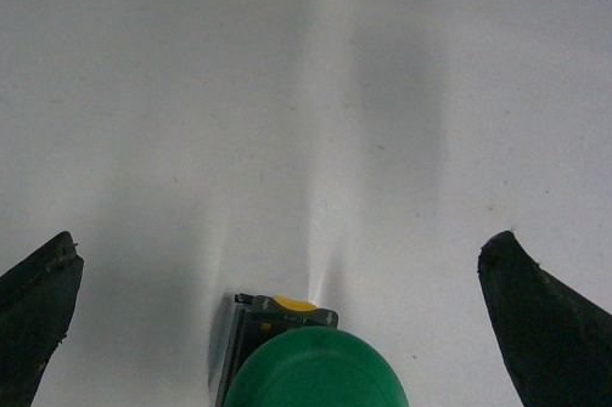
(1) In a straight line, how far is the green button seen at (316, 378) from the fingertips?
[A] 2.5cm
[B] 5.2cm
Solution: A
